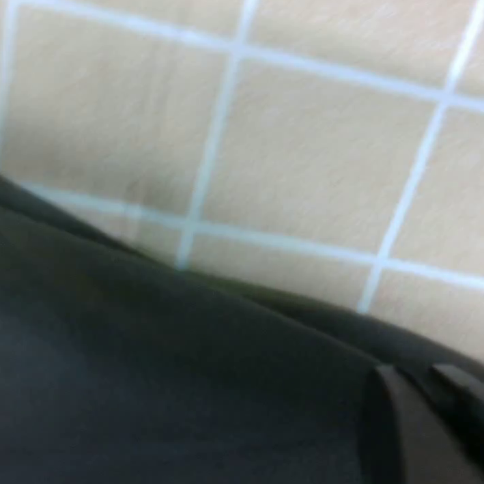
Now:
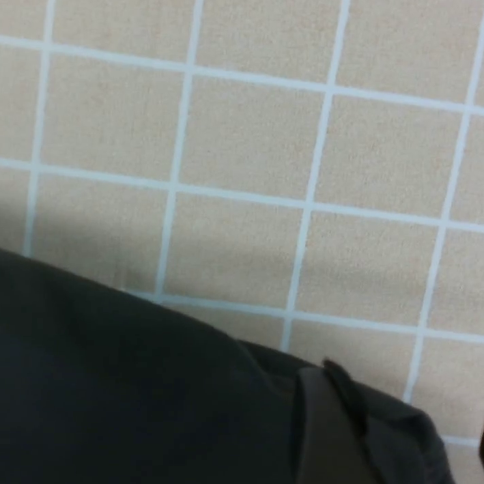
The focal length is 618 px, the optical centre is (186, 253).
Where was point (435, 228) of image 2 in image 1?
out of view
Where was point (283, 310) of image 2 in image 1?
[373, 253]
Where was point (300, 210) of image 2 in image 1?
[427, 108]
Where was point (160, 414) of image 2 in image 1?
[184, 394]
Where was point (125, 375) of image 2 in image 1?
[137, 337]
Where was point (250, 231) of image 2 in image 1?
[345, 135]
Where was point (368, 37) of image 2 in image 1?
out of view
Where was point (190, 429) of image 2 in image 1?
[224, 416]
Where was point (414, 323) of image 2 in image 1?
out of view
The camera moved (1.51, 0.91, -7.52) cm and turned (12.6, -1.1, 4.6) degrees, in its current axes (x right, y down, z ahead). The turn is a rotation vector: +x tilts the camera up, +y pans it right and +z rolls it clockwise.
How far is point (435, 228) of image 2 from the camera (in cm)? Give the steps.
Same point in image 1: out of view, so can't triangulate
Estimated depth: about 21.9 cm
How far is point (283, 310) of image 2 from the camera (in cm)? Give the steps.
Same point in image 1: (373, 253)
Lens distortion: small
With the camera's turn undone = (373, 253) rotated by (-12.6, 1.1, -4.6) degrees = (395, 375)
Disparity in x = 395 - 283 = 112 px
Pixels from centre = 395 - 186 = 209 px
Depth = (focal length * move right - pixels from centre * move ahead) / disparity = (618 * 1.51 - 209 * (-7.52)) / 112 = (933.18 - (-1571.68)) / 112 = 2504.86 / 112 = 22.4 cm
